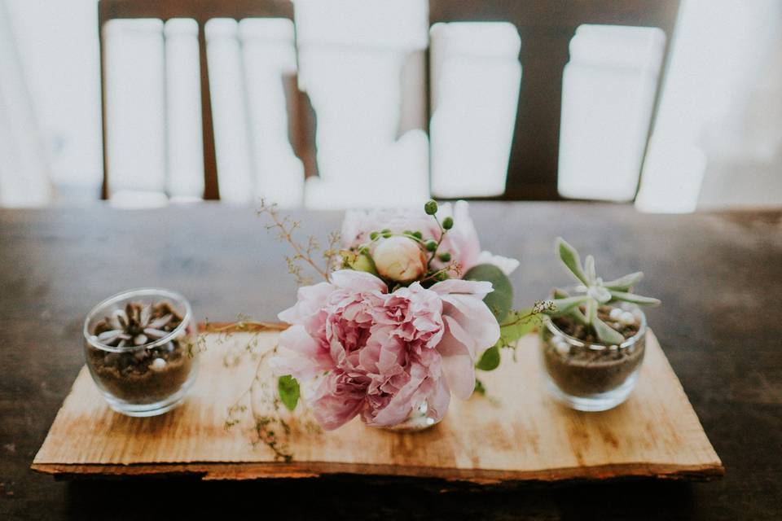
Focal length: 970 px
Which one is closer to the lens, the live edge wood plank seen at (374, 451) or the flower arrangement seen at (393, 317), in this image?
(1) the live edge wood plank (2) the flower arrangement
2
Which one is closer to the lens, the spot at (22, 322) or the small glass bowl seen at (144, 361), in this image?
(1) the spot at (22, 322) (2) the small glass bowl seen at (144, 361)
2
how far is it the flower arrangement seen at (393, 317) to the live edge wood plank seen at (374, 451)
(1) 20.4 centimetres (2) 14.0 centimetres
2
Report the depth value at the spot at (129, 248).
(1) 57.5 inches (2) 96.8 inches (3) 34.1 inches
3
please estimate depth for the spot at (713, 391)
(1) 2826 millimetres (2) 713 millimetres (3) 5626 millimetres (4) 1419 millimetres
2
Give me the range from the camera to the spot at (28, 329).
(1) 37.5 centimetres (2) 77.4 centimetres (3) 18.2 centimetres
2
